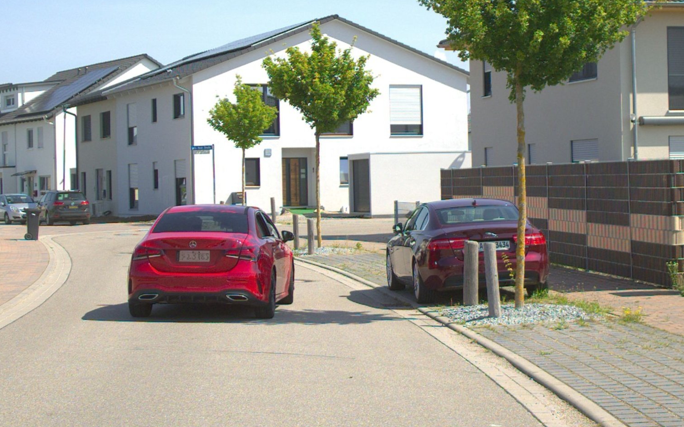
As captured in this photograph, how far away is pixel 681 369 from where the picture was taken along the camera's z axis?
13216 millimetres

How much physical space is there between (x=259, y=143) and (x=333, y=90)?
2035 cm

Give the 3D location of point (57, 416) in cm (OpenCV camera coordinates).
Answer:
(-195, 138, 1067)

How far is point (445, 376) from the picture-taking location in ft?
44.1

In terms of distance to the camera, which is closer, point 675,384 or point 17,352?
point 675,384

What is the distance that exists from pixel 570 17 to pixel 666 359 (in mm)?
5627

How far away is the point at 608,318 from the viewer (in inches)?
722

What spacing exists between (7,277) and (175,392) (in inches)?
625

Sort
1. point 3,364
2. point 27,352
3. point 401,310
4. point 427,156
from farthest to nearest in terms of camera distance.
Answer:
1. point 427,156
2. point 401,310
3. point 27,352
4. point 3,364

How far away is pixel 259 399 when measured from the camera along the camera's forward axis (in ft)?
38.5

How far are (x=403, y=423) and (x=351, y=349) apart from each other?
524cm

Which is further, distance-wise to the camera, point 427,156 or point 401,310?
point 427,156

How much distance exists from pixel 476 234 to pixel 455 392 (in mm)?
8599

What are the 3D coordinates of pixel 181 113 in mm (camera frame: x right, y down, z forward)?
(-6979, -4303, 67601)

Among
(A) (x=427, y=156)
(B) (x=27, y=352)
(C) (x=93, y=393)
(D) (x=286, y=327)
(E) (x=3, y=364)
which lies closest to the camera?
(C) (x=93, y=393)

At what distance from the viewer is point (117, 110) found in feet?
253

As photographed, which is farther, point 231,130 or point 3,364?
point 231,130

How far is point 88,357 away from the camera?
574 inches

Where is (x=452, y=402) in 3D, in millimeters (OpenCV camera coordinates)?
(824, 1404, 11677)

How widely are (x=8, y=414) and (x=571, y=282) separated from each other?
1506 cm

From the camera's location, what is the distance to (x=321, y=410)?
11174mm

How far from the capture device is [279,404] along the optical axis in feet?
37.6

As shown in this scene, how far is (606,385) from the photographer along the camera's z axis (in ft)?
41.1
